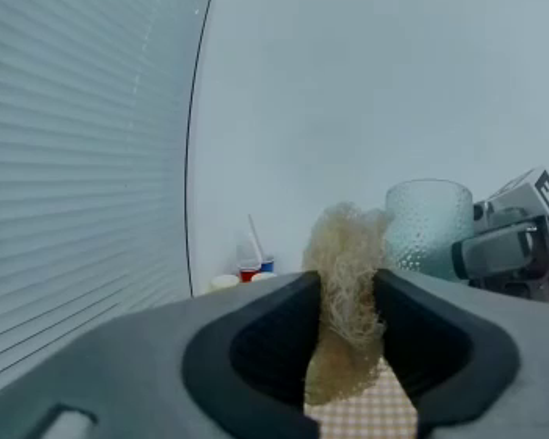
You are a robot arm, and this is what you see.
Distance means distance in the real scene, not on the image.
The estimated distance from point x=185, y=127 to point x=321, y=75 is 18.7 inches.
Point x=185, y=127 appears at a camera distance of 22.2 inches.
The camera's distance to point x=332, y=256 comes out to 4.6 inches.
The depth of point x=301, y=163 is 30.6 inches.
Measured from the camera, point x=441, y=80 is 22.6 inches away.
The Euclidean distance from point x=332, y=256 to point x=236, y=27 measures 33.1 inches.
